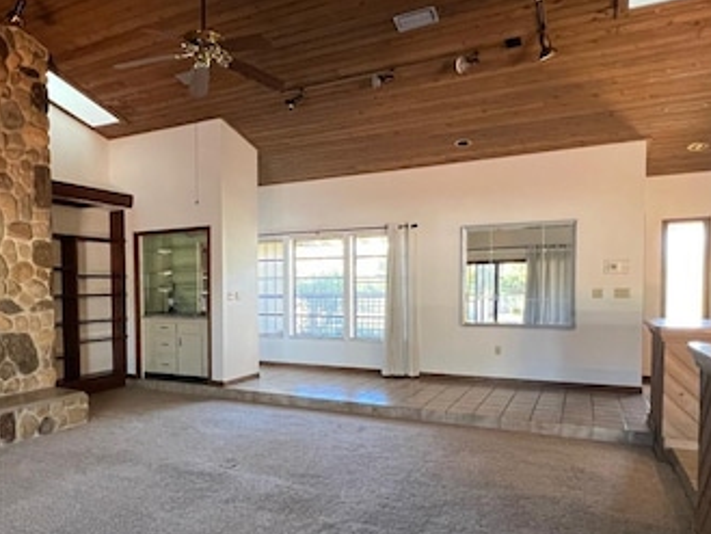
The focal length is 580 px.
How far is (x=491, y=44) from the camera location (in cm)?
534

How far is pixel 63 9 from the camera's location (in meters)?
4.71

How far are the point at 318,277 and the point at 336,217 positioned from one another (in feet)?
2.93

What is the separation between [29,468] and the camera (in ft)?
12.6

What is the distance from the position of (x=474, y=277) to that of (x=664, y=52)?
306 centimetres

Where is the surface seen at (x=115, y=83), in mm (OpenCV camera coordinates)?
(-2614, -1969, 6087)

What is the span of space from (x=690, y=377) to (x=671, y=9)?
2703 millimetres

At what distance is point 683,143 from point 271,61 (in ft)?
14.9

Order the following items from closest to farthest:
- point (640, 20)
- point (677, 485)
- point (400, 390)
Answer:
point (677, 485)
point (640, 20)
point (400, 390)

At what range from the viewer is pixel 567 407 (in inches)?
242

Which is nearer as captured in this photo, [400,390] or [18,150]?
[18,150]

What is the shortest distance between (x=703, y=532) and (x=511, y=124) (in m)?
4.50

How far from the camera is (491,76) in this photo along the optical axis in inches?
229

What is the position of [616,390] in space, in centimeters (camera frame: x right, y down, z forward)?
(280, 140, 701)

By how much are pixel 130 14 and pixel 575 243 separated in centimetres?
523

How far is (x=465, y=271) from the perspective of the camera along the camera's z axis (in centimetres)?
762

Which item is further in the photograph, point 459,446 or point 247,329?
point 247,329

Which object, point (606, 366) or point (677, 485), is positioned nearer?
point (677, 485)

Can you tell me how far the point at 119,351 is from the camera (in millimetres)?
7101

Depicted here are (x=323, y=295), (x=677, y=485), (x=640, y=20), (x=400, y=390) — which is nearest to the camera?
(x=677, y=485)

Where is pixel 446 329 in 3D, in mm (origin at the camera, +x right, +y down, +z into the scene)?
(1065, 822, 7668)

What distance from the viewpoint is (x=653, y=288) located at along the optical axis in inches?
318

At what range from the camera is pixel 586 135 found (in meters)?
6.83
